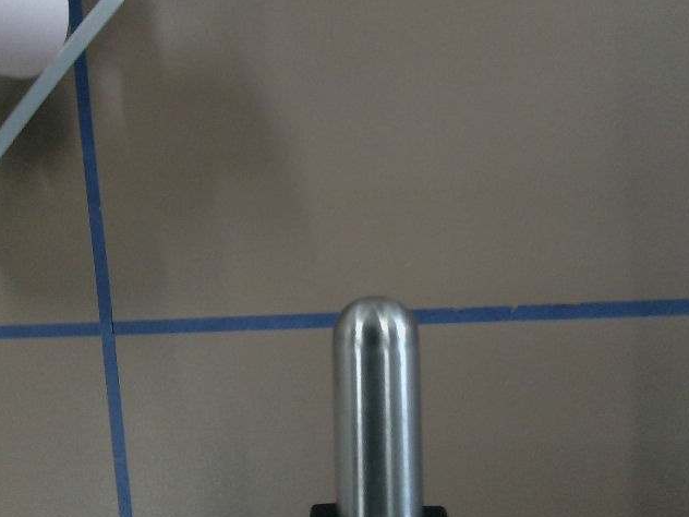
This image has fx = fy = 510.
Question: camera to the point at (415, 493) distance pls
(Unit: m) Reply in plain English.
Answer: The range from the camera to the point at (415, 493) is 0.120m.

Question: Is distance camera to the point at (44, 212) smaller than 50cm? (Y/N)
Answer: Y.

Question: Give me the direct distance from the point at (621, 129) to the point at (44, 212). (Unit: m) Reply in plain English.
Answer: The segment joining the point at (621, 129) and the point at (44, 212) has a length of 0.396m.

